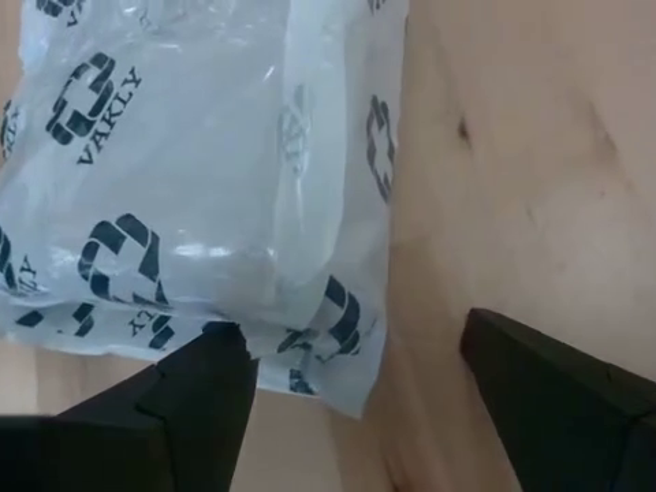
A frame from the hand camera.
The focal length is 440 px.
Tell me if pixel (468, 358) is nearer to the camera than 5 cm. Write 1 for yes and 0 for no.
Answer: 0
Tell me if pixel (499, 353) is nearer to the camera than 4 cm. Write 1 for yes and 0 for no.
Answer: 0
Tell me if pixel (495, 427) is nearer to the camera than 5 cm. Write 1 for yes and 0 for no.
Answer: 0
